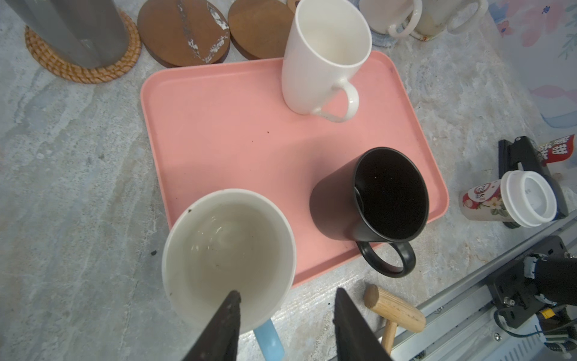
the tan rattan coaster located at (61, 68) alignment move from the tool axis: Left: 0.237 metres; up: 0.095 metres
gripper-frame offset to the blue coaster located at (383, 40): Right: 0.183 metres; up: 0.141 metres; forward: 0.368 metres
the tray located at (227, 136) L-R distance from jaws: Left: 0.068 metres
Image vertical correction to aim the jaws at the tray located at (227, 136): Up
